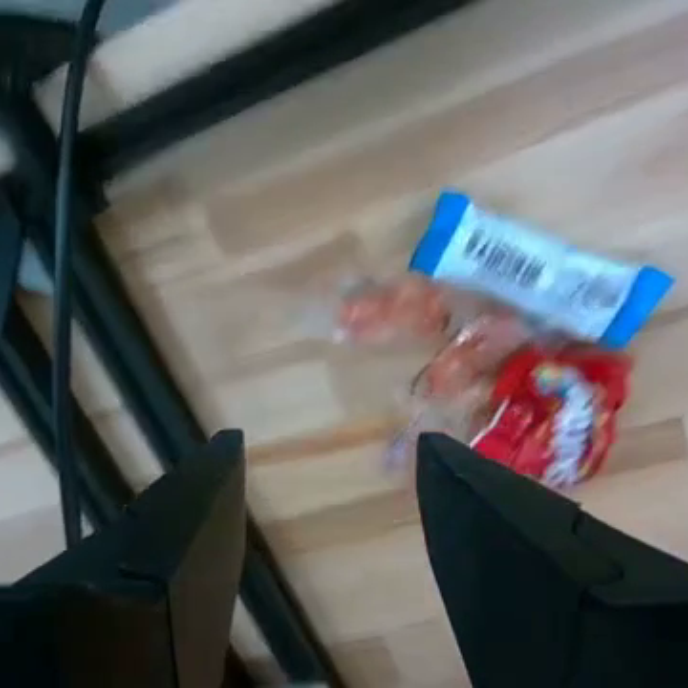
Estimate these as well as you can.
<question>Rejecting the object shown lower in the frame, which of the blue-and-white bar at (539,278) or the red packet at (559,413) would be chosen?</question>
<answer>the blue-and-white bar</answer>
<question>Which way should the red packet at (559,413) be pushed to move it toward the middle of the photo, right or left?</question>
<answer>left</answer>
